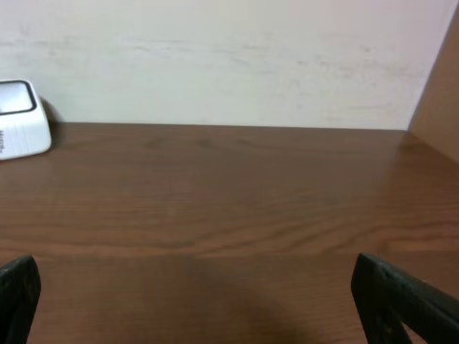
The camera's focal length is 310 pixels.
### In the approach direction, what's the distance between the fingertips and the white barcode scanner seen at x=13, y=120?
35.8 centimetres.

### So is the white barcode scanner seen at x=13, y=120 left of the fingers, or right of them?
Left.

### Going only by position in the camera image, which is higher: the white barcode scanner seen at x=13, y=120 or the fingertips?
The white barcode scanner seen at x=13, y=120.

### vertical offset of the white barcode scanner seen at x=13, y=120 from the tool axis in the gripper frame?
Down by 4.7 centimetres.

